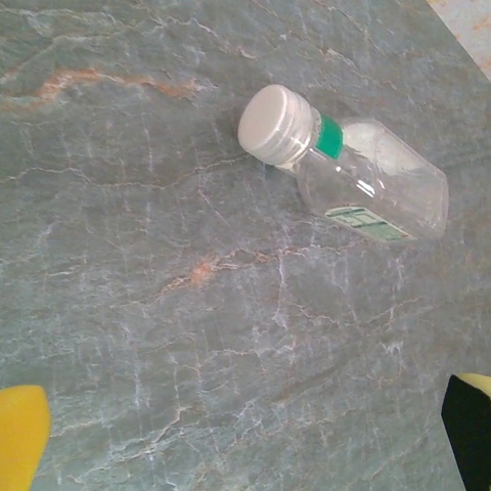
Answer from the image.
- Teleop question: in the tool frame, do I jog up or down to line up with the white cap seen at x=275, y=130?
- To aim directly at the white cap seen at x=275, y=130, the end effector must shift, in its own frame, up.
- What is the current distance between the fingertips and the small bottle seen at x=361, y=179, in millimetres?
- My estimate: 174 mm.
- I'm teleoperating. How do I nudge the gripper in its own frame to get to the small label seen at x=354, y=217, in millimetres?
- Measured from the fingertips in the end effector's frame, the small label seen at x=354, y=217 lies 71 mm right, 26 mm down and 178 mm forward.
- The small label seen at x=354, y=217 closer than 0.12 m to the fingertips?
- no
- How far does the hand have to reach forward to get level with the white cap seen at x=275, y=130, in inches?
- Approx. 5.6 in.
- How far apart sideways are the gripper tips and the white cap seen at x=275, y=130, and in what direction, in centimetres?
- 1.5 cm right to line up with the white cap seen at x=275, y=130.
